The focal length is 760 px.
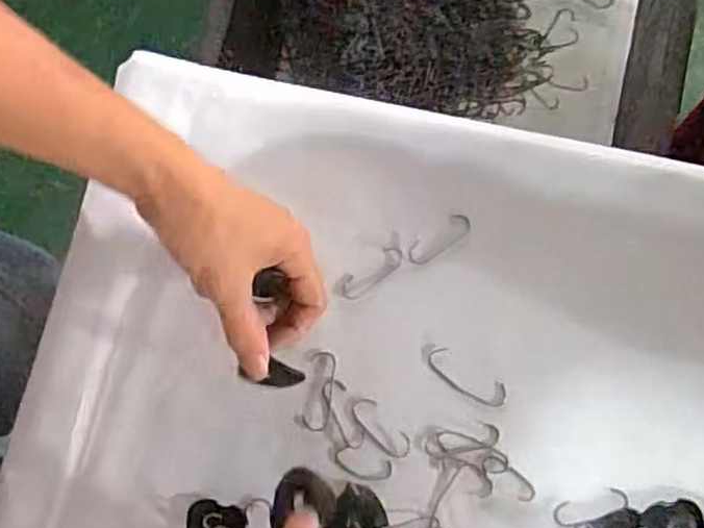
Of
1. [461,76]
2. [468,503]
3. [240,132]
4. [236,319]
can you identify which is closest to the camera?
[236,319]

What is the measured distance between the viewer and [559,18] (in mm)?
657

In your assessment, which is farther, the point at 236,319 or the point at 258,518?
the point at 258,518

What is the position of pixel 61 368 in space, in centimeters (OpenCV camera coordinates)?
(-16.9, 6.1, 44.5)

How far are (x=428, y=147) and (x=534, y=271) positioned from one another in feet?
0.323

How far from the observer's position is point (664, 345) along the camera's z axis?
0.436m

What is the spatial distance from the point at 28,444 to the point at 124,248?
0.124 metres

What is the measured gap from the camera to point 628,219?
1.468 ft

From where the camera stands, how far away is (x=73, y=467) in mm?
437

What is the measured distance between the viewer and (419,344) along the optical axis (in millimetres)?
442

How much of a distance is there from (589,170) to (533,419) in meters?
0.153

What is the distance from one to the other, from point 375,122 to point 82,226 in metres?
0.187

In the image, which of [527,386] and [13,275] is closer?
[527,386]

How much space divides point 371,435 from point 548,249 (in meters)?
0.151

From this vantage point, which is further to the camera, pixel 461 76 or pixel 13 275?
pixel 461 76

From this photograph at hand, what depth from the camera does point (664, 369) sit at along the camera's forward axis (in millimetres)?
433

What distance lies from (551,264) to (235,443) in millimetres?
213

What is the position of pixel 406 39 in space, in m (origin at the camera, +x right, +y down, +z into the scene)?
(0.046, -0.189, 0.638)

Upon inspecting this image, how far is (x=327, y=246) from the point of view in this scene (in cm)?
45.1

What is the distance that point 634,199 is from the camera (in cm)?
45.0

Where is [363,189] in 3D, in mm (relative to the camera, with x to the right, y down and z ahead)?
(7, -45, 455)

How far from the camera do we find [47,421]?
1.446ft

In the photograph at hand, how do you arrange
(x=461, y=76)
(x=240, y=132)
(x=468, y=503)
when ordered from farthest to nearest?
(x=461, y=76) → (x=240, y=132) → (x=468, y=503)
